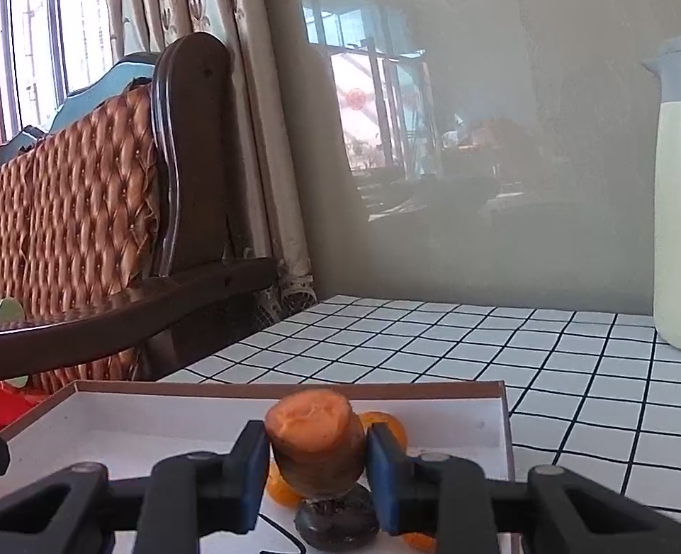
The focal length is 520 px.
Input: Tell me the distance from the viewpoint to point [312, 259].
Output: Approximately 78.8 centimetres.
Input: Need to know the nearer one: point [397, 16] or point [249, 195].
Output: point [397, 16]
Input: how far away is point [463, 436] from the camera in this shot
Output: Roughly 30.8 centimetres from the viewpoint.
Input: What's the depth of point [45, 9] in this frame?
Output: I'd say 129.1 centimetres.
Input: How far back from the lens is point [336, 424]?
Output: Estimated at 12.9 centimetres.
